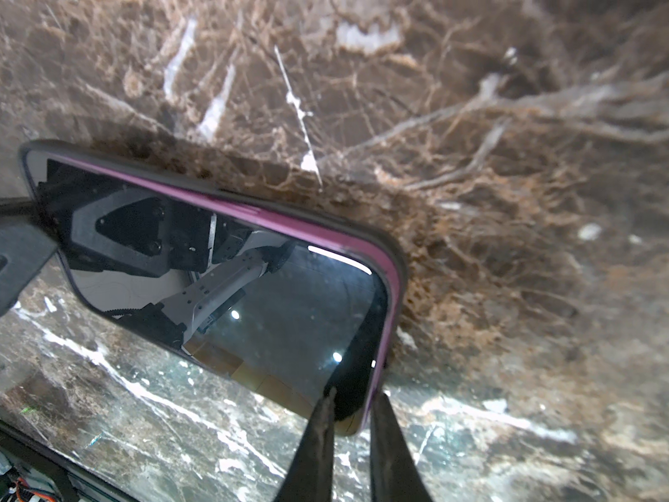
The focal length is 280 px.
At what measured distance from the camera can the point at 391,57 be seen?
0.214ft

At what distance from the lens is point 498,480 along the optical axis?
0.328ft

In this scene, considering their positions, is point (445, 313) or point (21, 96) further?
point (21, 96)

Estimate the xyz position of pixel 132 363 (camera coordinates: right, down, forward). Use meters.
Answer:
(-0.113, 0.059, 0.167)

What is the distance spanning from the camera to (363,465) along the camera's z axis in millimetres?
125

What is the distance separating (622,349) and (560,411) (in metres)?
0.03

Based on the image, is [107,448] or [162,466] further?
[107,448]

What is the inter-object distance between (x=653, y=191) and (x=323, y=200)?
78 millimetres

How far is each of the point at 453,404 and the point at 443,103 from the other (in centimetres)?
8.9

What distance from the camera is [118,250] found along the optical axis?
0.11 m

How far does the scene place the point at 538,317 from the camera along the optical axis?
7.4 centimetres

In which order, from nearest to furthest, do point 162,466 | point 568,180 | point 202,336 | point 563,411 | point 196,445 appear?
point 568,180 < point 563,411 < point 202,336 < point 196,445 < point 162,466

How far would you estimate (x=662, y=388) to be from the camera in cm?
6.8

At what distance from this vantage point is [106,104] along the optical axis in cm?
10.3

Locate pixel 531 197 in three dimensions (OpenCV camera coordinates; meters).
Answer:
(0.048, -0.012, 0.064)

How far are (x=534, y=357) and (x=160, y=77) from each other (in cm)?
13.9

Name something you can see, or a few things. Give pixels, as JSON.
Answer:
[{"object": "purple-edged phone", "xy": [229, 278]}]

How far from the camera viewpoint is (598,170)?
58 millimetres
